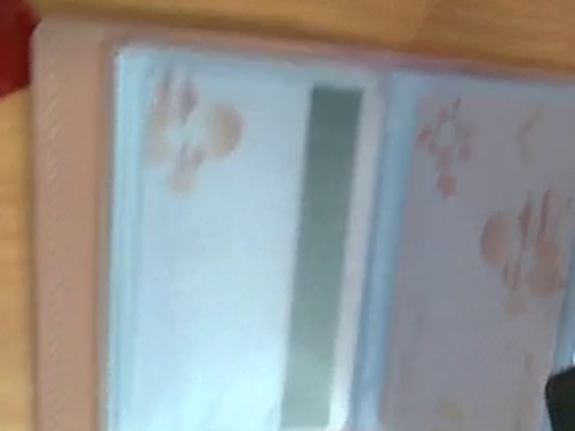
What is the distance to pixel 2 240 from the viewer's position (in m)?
0.178

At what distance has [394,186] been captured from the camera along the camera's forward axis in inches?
7.63

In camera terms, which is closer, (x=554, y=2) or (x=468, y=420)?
(x=468, y=420)

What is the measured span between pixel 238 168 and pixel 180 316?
0.120 feet

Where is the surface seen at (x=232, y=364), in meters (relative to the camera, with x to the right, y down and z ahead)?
(-0.013, 0.036, 0.189)

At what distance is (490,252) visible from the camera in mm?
161

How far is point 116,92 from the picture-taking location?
17.6 centimetres

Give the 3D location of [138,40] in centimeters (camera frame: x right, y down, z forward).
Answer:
(-3.2, -3.8, 17.8)

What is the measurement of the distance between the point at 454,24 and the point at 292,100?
0.049 metres

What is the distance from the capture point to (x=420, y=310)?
186mm

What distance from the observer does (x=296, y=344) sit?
19.2 cm

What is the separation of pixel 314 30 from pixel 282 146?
2.9 cm

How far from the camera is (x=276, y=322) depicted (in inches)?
7.47

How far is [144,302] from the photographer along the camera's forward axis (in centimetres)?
18.1

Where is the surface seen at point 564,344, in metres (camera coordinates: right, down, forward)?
(0.052, 0.024, 0.140)

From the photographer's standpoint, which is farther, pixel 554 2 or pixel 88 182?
pixel 554 2

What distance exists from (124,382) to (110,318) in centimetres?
1.5

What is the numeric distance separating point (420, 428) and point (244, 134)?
81 millimetres

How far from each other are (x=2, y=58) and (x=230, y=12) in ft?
0.161

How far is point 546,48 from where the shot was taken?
8.18 inches
